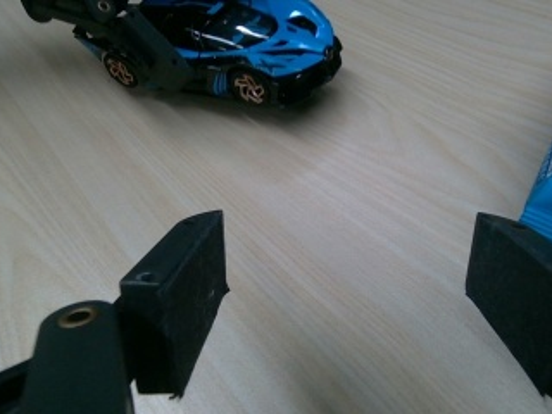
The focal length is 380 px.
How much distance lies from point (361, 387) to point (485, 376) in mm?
41

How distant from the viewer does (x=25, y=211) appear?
19.9 cm

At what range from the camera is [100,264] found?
0.560 feet

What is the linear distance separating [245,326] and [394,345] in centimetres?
5.4

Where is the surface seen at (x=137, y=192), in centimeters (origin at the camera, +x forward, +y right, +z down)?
(19.5, -6.9, -0.7)

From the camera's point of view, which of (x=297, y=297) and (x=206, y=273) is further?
(x=297, y=297)

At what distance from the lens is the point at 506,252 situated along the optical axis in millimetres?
78

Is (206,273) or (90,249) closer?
(206,273)

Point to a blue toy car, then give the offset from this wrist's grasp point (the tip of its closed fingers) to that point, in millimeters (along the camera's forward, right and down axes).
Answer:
(245, 40), offset (91, -35, -96)

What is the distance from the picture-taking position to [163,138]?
0.218 metres

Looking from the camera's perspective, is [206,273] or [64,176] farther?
[64,176]

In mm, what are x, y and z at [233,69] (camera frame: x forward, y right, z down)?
(197, -21, -71)

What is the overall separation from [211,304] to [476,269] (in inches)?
2.62

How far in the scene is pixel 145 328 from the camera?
0.069 meters

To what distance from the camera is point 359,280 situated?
145 mm

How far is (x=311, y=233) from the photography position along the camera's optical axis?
16.3cm

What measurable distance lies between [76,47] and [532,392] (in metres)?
0.354

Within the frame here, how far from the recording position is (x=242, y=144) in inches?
8.08
